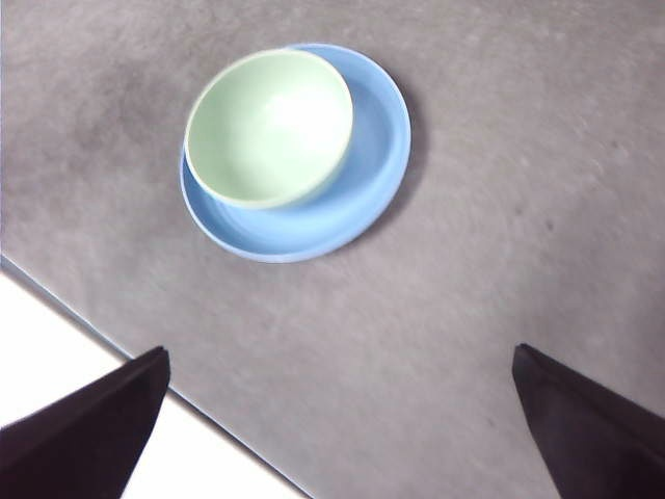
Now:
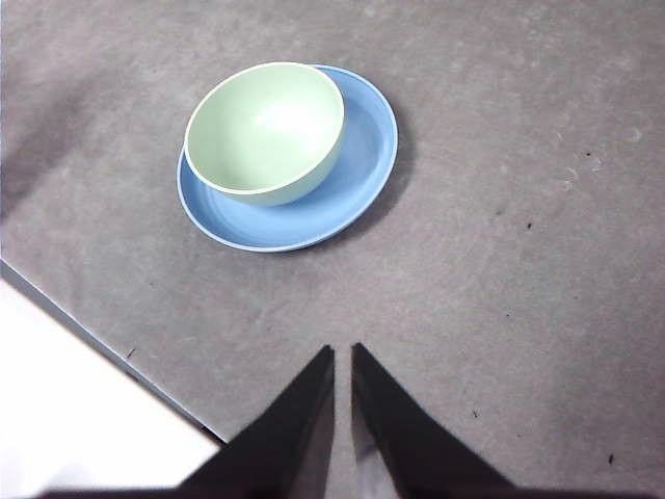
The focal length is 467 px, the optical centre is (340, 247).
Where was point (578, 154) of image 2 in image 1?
[604, 144]
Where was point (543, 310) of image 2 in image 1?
[562, 318]
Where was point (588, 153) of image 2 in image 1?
[615, 143]
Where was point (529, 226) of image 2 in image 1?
[550, 226]
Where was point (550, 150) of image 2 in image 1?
[574, 139]
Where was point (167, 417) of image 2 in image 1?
[192, 424]
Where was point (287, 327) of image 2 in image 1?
[303, 335]
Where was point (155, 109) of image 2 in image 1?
[150, 93]
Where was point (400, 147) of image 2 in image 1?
[413, 137]
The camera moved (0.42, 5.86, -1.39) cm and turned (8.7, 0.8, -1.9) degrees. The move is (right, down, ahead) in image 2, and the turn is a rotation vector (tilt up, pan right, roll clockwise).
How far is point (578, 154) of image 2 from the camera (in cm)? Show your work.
Match in image 1: (604, 144)
Lens distortion: small
Corrected for the turn = (604, 144) rotated by (-8.7, -0.8, 1.9) degrees = (592, 225)
Disparity in y = 225 - 154 = 71 px
Pixels from centre = 225 - 247 = -22 px
Depth = (focal length * move down - pixels from centre * move ahead) / disparity = (467 * 5.86 - (-22) * (-1.39)) / 71 = (2736.62 - 30.58) / 71 = 2706.04 / 71 = 38.1 cm
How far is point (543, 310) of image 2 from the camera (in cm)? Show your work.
Match in image 1: (562, 318)
Lens distortion: small
Corrected for the turn = (562, 318) rotated by (-8.7, -0.8, 1.9) degrees = (558, 400)
Disparity in y = 400 - 310 = 90 px
Pixels from centre = 400 - 247 = 153 px
Depth = (focal length * move down - pixels from centre * move ahead) / disparity = (467 * 5.86 - 153 * (-1.39)) / 90 = (2736.62 - (-212.67)) / 90 = 2949.29 / 90 = 32.8 cm
